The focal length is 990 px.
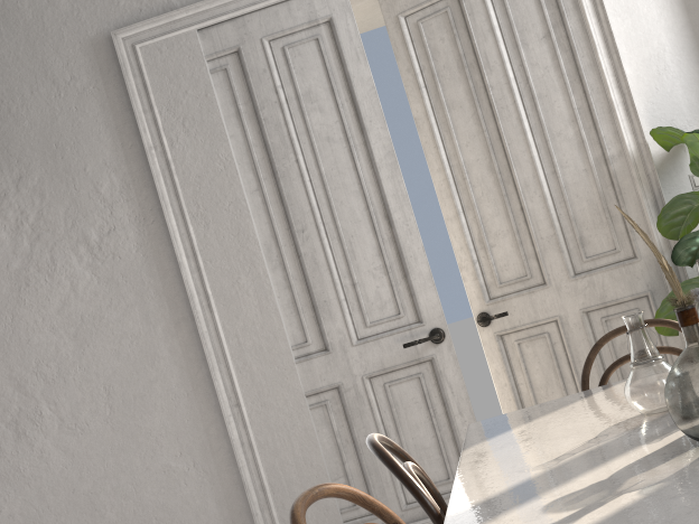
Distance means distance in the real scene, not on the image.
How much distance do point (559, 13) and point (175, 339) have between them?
252 cm

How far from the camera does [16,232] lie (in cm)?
523

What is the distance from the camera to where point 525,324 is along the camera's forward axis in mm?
5119

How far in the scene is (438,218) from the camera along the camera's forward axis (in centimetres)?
4621

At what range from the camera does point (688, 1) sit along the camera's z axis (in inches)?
186

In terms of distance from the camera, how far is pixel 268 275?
198 inches

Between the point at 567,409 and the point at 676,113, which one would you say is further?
the point at 676,113

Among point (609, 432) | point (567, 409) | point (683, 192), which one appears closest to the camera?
point (609, 432)

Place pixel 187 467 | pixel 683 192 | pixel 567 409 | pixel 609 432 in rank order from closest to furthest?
1. pixel 609 432
2. pixel 567 409
3. pixel 683 192
4. pixel 187 467

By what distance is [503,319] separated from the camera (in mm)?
5182

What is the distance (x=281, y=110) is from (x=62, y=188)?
120 cm

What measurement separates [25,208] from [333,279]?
1.64 meters

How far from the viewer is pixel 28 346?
5.21 metres

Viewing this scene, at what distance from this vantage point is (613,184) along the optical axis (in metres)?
4.83

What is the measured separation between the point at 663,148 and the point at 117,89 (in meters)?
2.74

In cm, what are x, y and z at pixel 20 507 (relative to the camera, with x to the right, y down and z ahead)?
(-169, 127, 519)

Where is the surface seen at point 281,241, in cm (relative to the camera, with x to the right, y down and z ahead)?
(-34, -10, 505)

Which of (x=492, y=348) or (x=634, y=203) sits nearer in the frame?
(x=634, y=203)

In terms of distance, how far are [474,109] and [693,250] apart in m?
1.48

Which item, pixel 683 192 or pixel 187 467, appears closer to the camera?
pixel 683 192

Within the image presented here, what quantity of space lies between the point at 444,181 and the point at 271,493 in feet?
6.05

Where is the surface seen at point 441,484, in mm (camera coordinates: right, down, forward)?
(459, 1105, 4895)

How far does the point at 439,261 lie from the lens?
4643cm
